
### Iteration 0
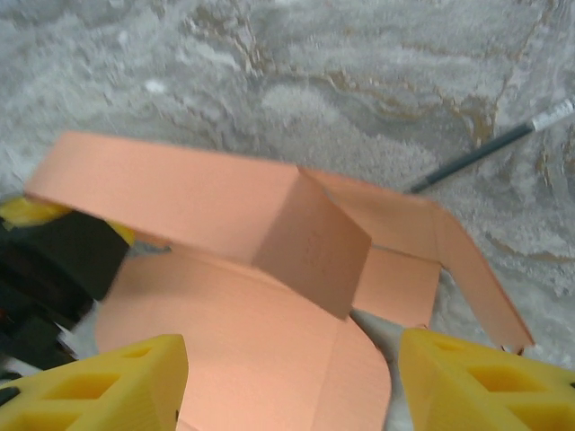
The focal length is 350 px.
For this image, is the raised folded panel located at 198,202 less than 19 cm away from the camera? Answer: Yes
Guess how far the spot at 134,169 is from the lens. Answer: 14.4 cm
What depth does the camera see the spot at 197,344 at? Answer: 23.9 cm

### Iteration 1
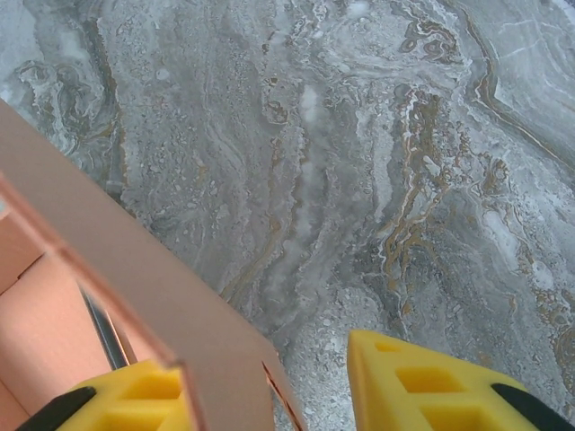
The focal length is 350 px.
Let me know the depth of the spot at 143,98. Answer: 25.7 cm
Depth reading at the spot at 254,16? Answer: 29.2 cm
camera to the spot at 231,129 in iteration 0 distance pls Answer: 28.8 cm
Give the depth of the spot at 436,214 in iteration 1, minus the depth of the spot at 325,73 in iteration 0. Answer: -4.0 cm
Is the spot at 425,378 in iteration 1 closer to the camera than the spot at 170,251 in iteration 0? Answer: Yes
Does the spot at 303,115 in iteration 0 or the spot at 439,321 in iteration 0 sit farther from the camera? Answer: The spot at 303,115 in iteration 0
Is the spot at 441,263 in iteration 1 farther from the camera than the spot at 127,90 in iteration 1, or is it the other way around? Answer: The spot at 127,90 in iteration 1
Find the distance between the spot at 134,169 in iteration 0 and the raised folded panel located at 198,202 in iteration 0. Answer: 4.2 cm
